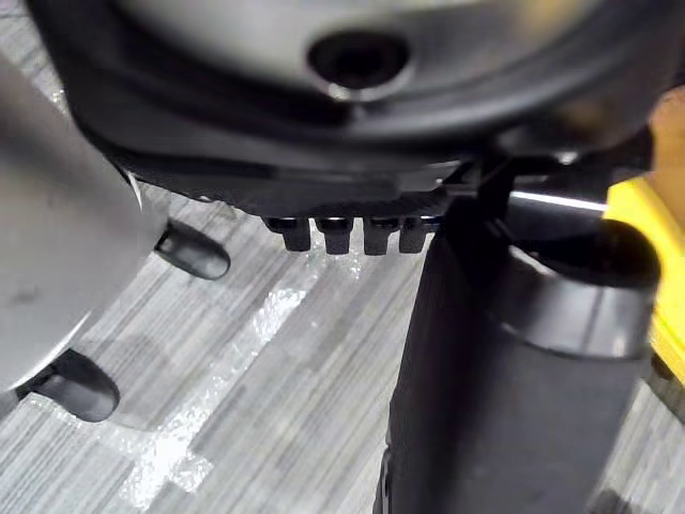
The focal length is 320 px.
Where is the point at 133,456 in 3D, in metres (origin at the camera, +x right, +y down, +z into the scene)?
(-0.393, 0.322, 0.562)

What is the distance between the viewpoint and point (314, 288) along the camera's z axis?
64.1 cm

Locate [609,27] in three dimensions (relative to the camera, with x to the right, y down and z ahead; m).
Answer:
(0.028, -0.027, 0.034)

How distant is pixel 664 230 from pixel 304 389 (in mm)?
833

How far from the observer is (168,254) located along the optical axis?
0.54 meters

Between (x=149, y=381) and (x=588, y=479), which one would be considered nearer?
(x=588, y=479)

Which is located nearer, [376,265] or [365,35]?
[365,35]

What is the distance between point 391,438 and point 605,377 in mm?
68

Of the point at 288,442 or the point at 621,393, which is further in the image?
the point at 288,442

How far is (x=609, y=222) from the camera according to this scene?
2.05 inches

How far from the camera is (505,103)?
0.04 metres

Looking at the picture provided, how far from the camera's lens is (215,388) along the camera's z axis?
594 mm

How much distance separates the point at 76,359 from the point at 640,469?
1306 mm

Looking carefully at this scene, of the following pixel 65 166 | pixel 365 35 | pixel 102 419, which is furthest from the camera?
pixel 102 419

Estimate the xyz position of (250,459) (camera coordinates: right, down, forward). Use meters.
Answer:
(-0.203, 0.359, 0.619)

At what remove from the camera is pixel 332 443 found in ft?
2.18

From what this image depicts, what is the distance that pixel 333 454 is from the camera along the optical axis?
667 millimetres

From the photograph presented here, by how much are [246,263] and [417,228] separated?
536 millimetres

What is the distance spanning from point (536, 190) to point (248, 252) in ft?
2.01

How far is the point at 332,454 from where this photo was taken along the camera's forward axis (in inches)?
26.22

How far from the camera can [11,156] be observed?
126mm

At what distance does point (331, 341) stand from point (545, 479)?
2.027 feet

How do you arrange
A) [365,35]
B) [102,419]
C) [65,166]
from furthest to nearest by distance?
1. [102,419]
2. [65,166]
3. [365,35]
